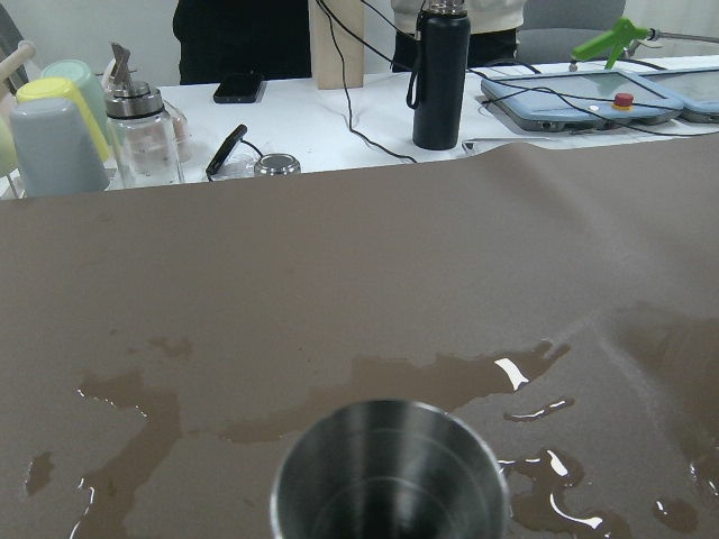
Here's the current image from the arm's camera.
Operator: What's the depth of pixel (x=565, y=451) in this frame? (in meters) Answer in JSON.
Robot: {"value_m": 0.250}
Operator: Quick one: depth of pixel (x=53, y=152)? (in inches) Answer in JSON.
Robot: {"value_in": 18.6}
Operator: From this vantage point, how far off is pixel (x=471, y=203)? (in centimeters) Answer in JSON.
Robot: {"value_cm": 44.8}
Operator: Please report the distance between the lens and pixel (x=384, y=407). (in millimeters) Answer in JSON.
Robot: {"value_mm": 189}
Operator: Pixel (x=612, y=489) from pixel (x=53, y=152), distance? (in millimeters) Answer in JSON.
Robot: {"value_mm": 504}
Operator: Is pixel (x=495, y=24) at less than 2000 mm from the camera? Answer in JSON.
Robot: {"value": true}
